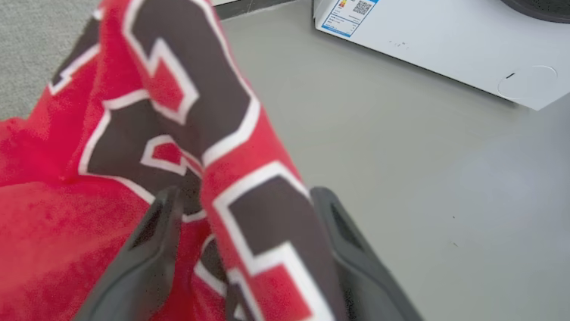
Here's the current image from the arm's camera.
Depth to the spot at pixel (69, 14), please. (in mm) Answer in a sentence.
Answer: Measured from the camera, the spot at pixel (69, 14) is 170 mm away.
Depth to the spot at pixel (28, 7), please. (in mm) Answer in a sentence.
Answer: Measured from the camera, the spot at pixel (28, 7) is 161 mm away.
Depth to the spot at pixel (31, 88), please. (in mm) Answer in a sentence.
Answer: Measured from the camera, the spot at pixel (31, 88) is 139 mm away.
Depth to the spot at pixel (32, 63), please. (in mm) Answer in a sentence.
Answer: Measured from the camera, the spot at pixel (32, 63) is 145 mm away.
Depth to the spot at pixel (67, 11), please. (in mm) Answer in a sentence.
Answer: Measured from the camera, the spot at pixel (67, 11) is 170 mm away.
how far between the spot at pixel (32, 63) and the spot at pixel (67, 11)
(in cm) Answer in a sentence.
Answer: The vector from the spot at pixel (32, 63) to the spot at pixel (67, 11) has a length of 4.0 cm.
